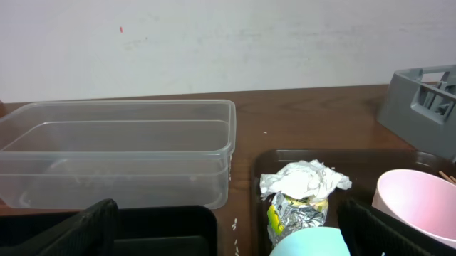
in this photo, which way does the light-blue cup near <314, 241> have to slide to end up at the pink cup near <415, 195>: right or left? Right
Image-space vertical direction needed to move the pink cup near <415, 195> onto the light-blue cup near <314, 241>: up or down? Down
